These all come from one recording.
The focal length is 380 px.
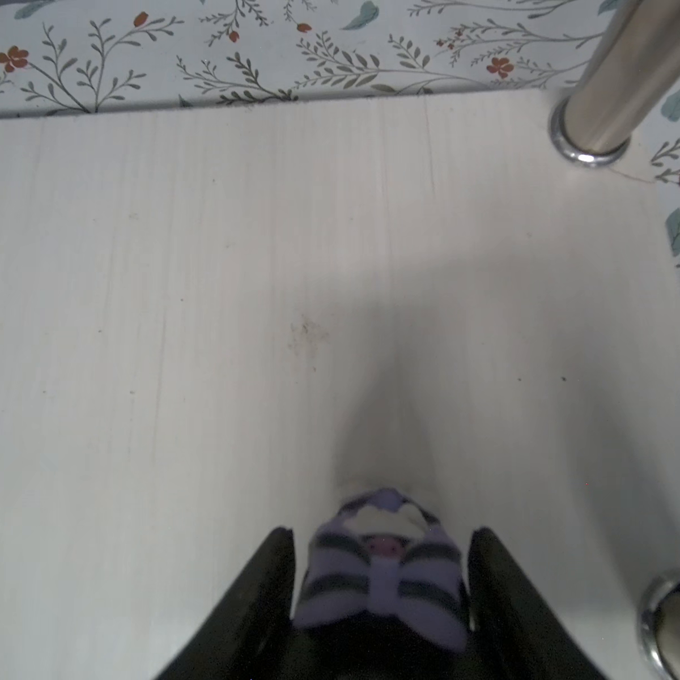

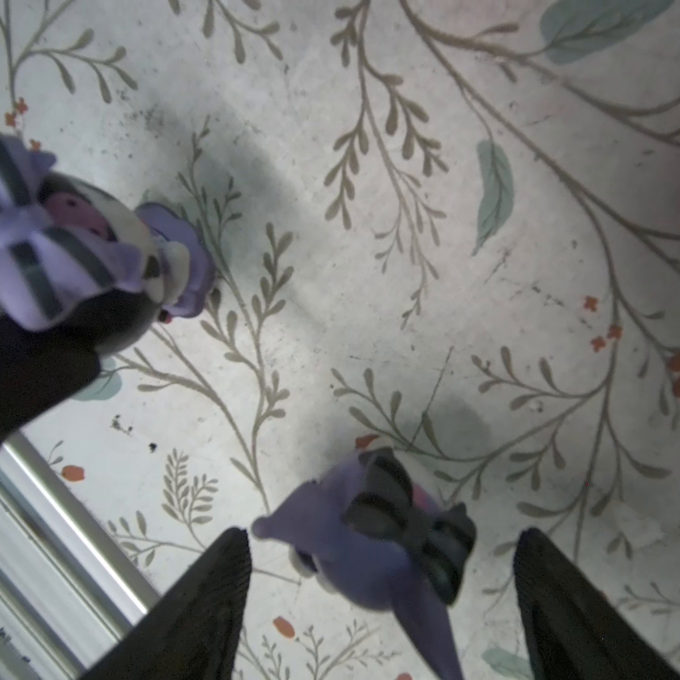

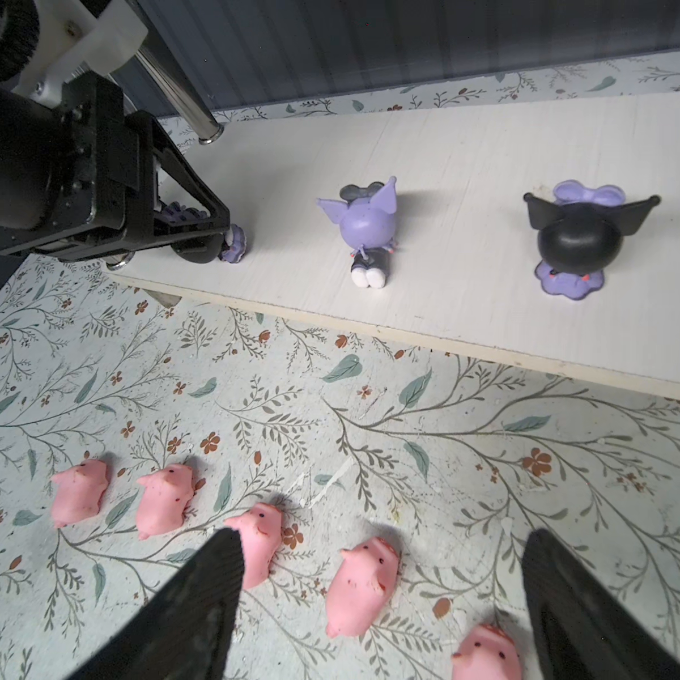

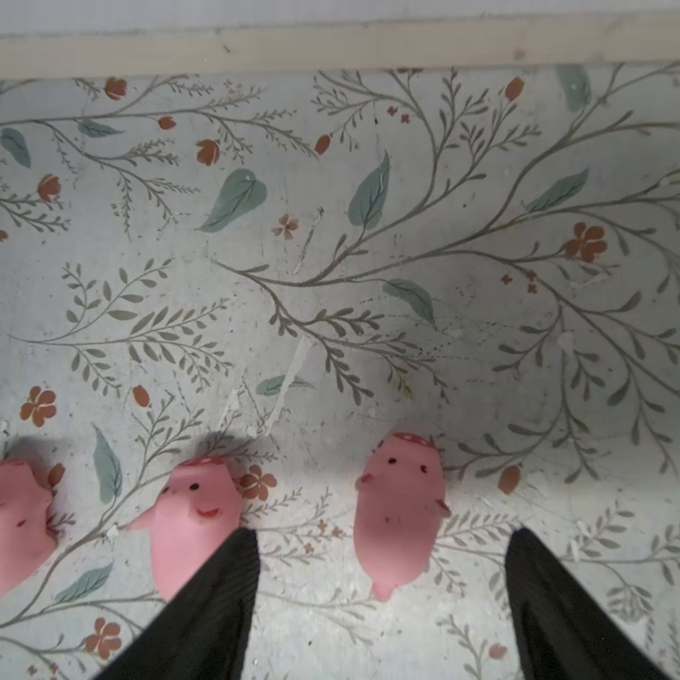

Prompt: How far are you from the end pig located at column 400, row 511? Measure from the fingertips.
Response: 0.035 m

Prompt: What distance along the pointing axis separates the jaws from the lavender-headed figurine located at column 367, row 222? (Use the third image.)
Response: 0.171 m

